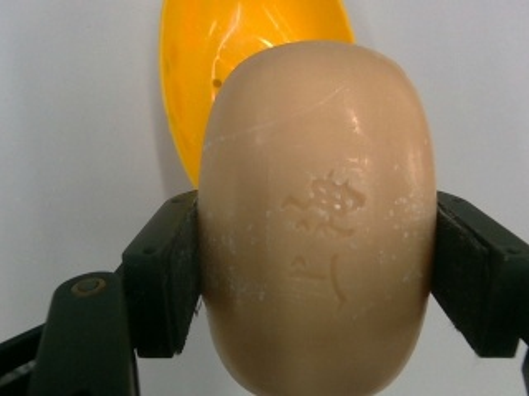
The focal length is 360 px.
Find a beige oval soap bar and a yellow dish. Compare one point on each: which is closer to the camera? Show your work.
Beige oval soap bar: at (316, 185), depth ≈ 7.4 cm
Yellow dish: at (215, 32), depth ≈ 17.7 cm
Depths: 7.4 < 17.7
Closer to the camera: beige oval soap bar
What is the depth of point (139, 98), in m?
0.179
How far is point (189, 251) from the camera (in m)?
0.083
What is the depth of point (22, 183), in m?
0.170
